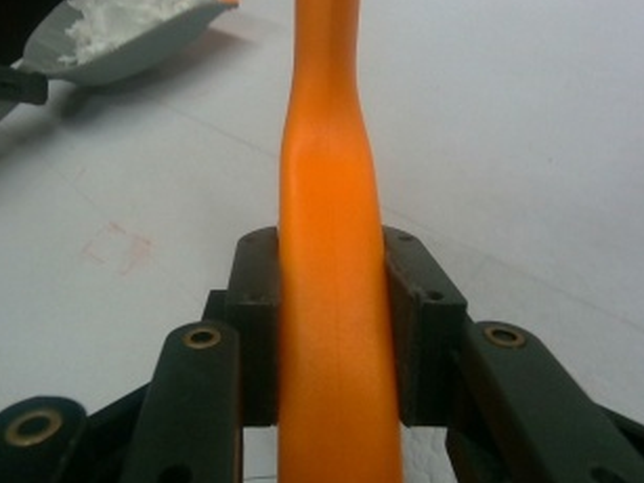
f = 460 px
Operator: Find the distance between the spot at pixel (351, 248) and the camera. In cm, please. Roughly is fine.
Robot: 9 centimetres from the camera.
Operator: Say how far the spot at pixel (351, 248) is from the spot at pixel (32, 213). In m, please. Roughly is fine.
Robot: Somewhere around 0.29 metres.
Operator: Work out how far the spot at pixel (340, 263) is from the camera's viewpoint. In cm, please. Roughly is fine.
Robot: Depth: 9 centimetres.
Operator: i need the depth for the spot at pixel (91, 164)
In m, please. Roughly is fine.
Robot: That's 0.32 metres.
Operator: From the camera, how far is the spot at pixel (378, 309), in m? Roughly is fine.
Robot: 0.09 metres.
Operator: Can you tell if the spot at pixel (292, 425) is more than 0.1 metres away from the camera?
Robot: no
